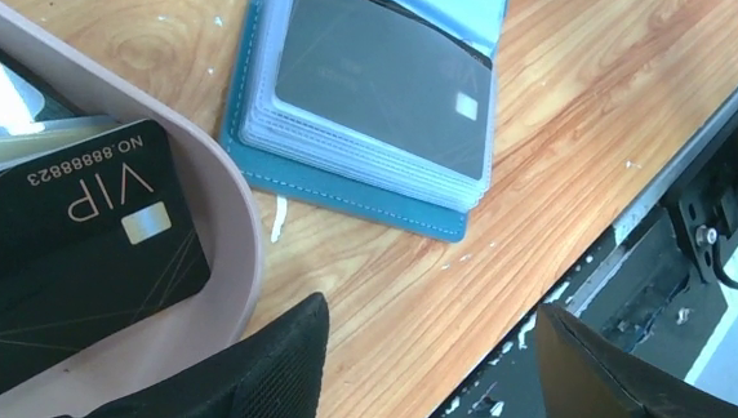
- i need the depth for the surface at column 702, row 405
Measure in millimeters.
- Estimated at 74 mm.
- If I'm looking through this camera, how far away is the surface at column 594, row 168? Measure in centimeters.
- That's 28.2 cm.
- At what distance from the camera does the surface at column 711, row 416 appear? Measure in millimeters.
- Looks like 68 mm.
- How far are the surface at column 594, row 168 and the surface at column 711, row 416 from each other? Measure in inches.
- Around 9.1 in, point to point.
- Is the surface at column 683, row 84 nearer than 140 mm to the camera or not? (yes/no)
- No
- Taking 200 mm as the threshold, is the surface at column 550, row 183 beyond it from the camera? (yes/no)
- Yes
